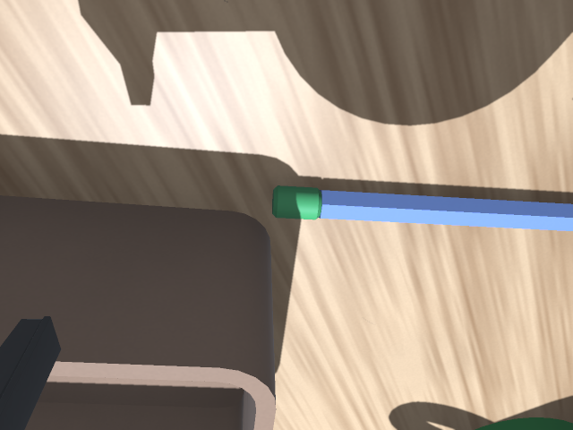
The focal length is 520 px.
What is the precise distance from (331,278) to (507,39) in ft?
0.261

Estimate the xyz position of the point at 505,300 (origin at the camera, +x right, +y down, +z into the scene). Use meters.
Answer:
(0.070, 0.027, 0.166)

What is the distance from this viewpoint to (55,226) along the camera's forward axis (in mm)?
129

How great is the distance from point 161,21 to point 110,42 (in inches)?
0.50

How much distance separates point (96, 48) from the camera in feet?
0.388

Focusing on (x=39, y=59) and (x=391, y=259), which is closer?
(x=39, y=59)

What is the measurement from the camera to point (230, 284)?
0.118m

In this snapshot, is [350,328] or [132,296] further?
[350,328]

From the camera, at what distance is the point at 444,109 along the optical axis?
13.0 centimetres

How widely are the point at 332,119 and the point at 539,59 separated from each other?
0.051m

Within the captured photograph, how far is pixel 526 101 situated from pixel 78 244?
0.377 feet

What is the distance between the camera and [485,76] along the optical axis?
0.126 meters

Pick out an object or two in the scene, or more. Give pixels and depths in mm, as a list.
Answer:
- pencil [419,209]: 136 mm
- bin [143,313]: 107 mm

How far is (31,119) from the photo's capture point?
127mm

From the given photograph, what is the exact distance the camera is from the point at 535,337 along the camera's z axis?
0.176 meters

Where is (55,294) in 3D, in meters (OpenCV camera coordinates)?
(-0.048, 0.017, 0.109)

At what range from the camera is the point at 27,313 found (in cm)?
10.4

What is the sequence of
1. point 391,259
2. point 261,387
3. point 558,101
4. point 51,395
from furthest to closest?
point 51,395 → point 391,259 → point 558,101 → point 261,387
